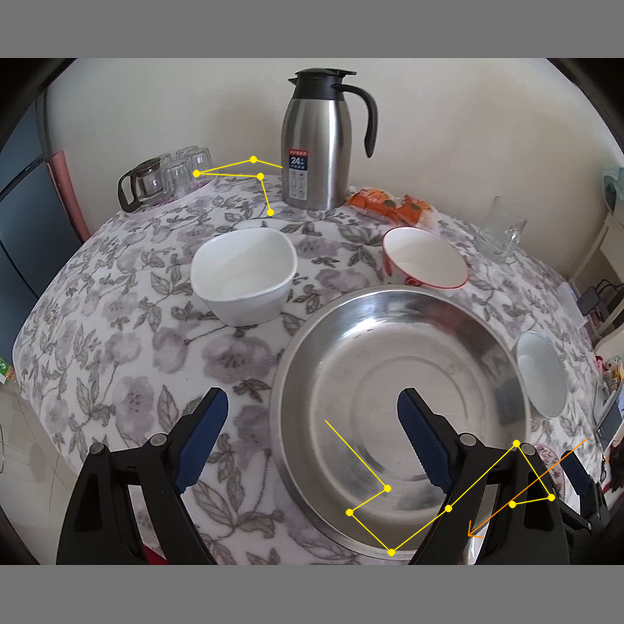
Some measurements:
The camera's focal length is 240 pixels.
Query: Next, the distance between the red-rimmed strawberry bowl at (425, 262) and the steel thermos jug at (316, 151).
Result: approximately 248 mm
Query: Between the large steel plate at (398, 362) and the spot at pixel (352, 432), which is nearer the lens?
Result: the spot at pixel (352, 432)
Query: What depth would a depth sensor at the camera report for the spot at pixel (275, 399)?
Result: approximately 158 mm
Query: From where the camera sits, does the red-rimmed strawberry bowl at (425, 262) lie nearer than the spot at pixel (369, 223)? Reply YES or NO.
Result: YES
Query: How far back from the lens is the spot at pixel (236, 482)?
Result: approximately 170 mm
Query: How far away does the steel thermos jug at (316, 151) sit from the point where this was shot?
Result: approximately 316 mm
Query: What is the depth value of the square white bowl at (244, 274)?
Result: approximately 305 mm
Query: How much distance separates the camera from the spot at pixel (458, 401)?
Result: approximately 188 mm
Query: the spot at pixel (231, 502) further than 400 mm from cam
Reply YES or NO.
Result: NO
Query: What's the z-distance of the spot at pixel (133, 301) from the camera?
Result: approximately 275 mm
